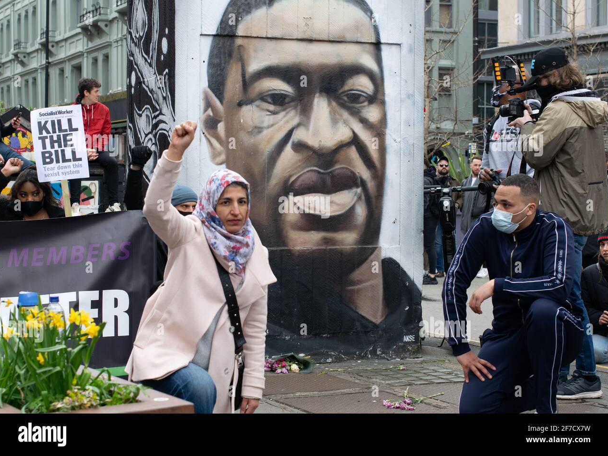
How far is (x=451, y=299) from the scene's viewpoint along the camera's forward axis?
5.11 meters

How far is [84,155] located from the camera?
25.1ft

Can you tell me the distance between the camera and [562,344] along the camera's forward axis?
16.2 ft

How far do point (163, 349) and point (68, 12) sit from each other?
52.4m

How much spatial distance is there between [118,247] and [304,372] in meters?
2.17

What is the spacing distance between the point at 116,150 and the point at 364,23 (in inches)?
1087

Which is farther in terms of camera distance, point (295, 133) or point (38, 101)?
point (38, 101)

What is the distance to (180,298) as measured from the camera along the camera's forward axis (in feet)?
13.1

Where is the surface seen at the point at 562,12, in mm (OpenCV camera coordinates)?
(10488, -8737, 34966)

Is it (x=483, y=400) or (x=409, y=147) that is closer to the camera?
(x=483, y=400)

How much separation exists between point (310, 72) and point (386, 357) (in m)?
2.74

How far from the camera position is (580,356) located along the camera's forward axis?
6558 millimetres

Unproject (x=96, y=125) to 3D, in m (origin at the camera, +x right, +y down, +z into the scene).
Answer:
(-2.84, -1.41, 11.79)

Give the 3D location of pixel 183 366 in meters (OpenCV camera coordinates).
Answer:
(-0.54, 0.62, 3.89)

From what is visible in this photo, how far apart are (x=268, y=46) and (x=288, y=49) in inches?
7.5

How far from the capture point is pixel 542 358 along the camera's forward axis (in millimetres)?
4902

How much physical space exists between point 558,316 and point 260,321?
69.9 inches

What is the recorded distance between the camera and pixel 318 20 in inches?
311

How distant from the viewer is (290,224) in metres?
7.86

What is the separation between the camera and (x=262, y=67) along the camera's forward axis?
775 centimetres
